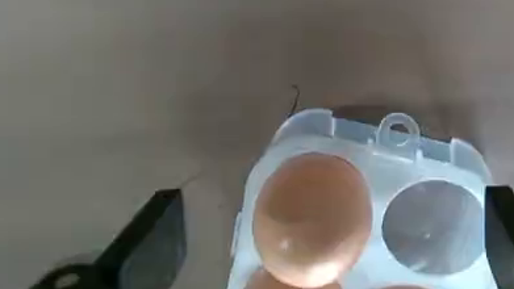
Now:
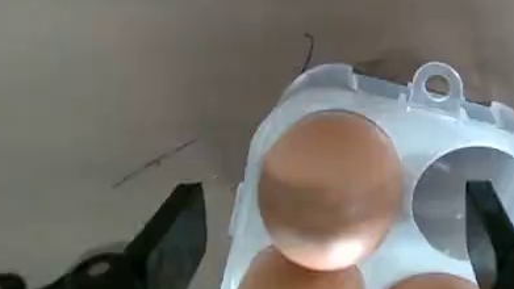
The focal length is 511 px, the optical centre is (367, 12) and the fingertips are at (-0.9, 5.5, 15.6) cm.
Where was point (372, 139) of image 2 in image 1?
[346, 177]
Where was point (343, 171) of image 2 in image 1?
[322, 205]
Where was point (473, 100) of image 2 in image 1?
[434, 137]
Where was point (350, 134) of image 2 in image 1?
[328, 174]
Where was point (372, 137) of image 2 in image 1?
[347, 175]
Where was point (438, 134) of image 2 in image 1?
[400, 172]
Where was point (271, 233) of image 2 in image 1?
[262, 258]
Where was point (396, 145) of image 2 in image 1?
[367, 181]
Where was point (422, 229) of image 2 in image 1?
[391, 250]
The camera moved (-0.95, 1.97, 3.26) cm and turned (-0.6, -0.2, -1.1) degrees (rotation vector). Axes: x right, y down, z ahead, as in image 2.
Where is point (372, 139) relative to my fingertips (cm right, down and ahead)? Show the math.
Same point in image 1: (346, 177)
Lens distortion: small
With the camera's turn undone = (346, 177) rotated by (0.6, 0.2, 1.1) degrees = (345, 171)
Shift in y = 171 − 139 = 32 px
Pixels from centre = 171 − 12 = 159 px
Depth = (focal length × move down − pixels from centre × move ahead) ÷ shift = (511 × 1.97 − 159 × 3.26) ÷ 32 = (1006.67 − 518.34) ÷ 32 = 488.33 ÷ 32 = 15.3 cm
Right of the camera = (x − centre x) × depth ÷ focal length = (372 − 367) × 15.3 ÷ 511 = 0.1 cm
Down from the camera = (y − centre y) × depth ÷ focal length = (139 − 12) × 15.3 ÷ 511 = 3.8 cm
From the fingertips = (right, down, depth) − fingertips = (0.1, 3.8, 15.3) − (-0.9, 5.5, 15.6) = (1.0, -1.7, -0.3) cm
If I closed now, would that point be between the fingertips? maybe
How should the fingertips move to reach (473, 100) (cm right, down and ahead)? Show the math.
Same point in image 1: (434, 137)
Lens distortion: small
With the camera's turn undone = (434, 137) rotated by (0.6, 0.2, 1.1) degrees = (433, 133)
Shift in x = 433 − 473 = -40 px
Pixels from centre = 433 − 367 = 66 px
Depth = (focal length × move right − pixels from centre × move ahead) ÷ shift = (511 × (-0.95) − 66 × 3.26) ÷ (-40) = (-485.45 − 215.16) ÷ (-40) = -700.61 ÷ (-40) = 17.5 cm
Right of the camera = (x − centre x) × depth ÷ focal length = (473 − 367) × 17.5 ÷ 511 = 3.6 cm
Down from the camera = (y − centre y) × depth ÷ focal length = (100 − 12) × 17.5 ÷ 511 = 3.0 cm
From the fingertips = (right, down, depth) − fingertips = (3.6, 3.0, 17.5) − (-0.9, 5.5, 15.6) = (4.5, -2.5, 1.9) cm
If I closed now, would that point be between the fingertips? no
